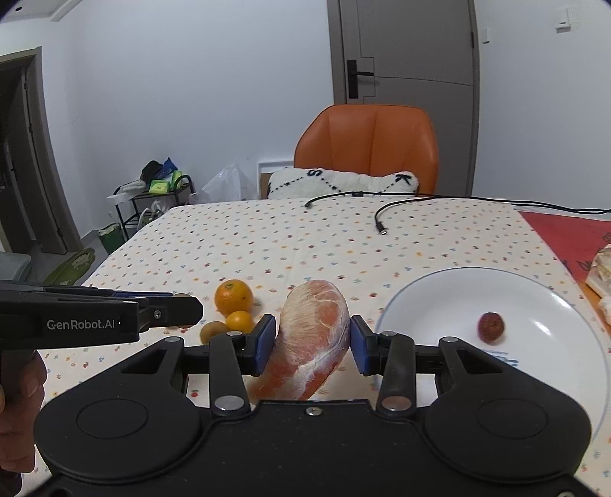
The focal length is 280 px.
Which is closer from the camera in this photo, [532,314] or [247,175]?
[532,314]

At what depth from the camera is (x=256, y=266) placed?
1.155ft

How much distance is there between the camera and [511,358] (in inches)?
7.47

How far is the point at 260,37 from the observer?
1309 mm

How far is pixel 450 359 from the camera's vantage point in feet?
0.245

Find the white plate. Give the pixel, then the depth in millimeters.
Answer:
(535, 291), 213 millimeters

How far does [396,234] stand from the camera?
1.296 feet

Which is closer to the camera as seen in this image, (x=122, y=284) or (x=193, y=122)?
(x=122, y=284)

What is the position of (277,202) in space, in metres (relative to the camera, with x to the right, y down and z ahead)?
(-0.070, -0.094, 0.534)

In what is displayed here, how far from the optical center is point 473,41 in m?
1.135

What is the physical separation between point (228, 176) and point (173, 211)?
1104mm

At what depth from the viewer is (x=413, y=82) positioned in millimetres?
1362

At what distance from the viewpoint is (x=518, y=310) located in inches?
8.57

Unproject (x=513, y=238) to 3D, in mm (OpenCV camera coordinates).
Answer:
(308, -22, 362)

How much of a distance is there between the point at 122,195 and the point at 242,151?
36.83 inches

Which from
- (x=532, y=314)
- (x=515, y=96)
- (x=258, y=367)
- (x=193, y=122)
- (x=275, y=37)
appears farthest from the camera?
(x=193, y=122)

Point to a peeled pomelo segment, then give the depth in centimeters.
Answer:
(313,337), 12.5 centimeters

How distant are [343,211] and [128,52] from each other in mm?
2117

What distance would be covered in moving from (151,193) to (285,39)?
129.5 cm
